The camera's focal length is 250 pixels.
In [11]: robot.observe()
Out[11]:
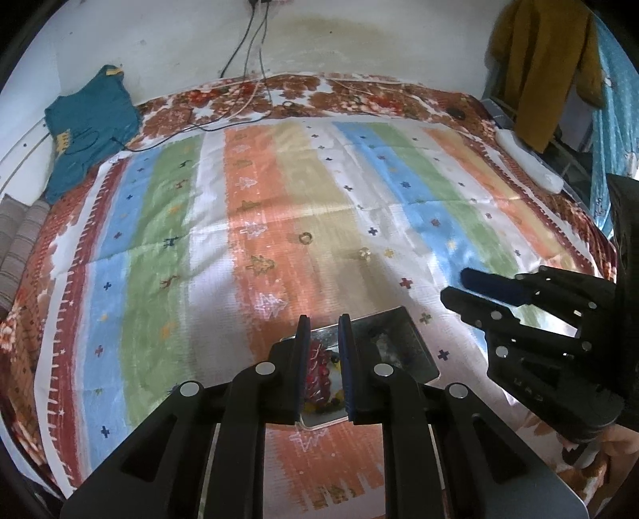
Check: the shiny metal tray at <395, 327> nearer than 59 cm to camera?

yes

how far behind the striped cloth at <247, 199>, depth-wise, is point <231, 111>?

22.1 cm

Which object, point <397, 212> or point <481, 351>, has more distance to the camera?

point <397, 212>

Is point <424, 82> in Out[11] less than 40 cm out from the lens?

no

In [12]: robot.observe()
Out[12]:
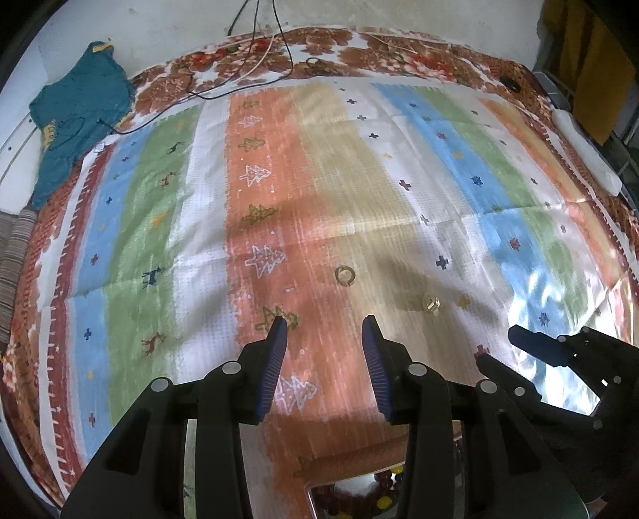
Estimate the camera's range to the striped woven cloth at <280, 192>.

29.1 cm

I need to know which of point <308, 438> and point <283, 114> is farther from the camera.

point <283, 114>

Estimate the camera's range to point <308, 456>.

16.8 cm

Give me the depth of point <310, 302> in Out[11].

31.4 cm

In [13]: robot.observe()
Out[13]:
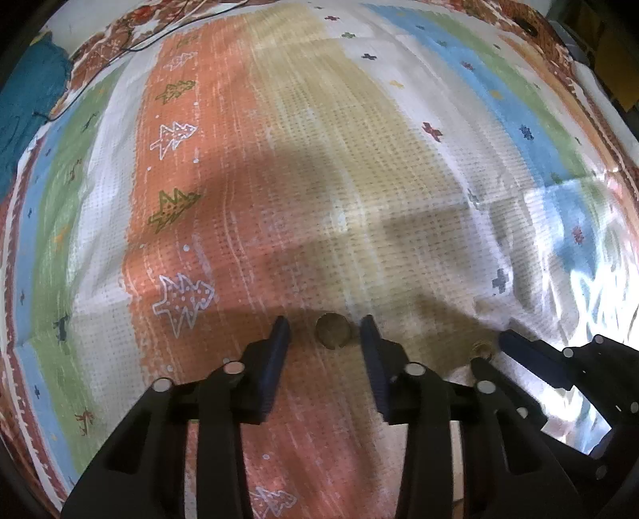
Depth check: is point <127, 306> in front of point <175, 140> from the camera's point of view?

yes

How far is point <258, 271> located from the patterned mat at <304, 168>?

6.6 cm

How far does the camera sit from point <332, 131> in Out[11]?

60.9 cm

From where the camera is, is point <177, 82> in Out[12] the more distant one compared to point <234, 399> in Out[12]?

yes

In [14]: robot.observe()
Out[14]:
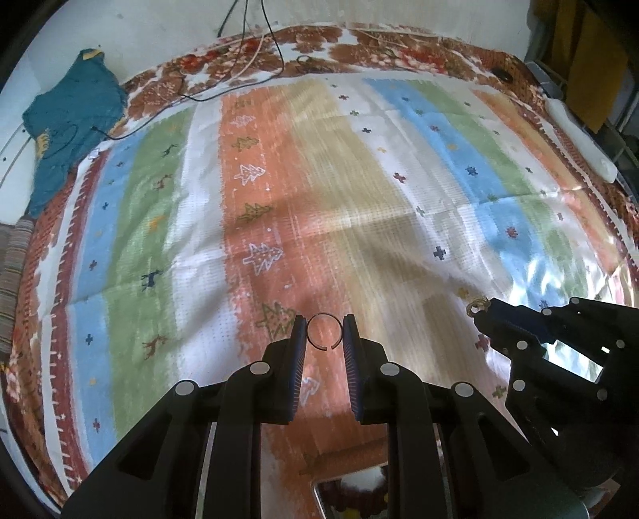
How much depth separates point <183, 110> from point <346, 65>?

8.8 cm

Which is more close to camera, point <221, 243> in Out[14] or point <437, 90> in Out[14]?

point <221, 243> in Out[14]

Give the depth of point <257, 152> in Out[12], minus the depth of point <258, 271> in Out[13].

19.6 cm

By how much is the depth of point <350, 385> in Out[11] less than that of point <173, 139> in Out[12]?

27.4 cm

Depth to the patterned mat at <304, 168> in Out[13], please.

13.9 cm

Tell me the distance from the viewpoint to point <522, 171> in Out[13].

14.6 cm

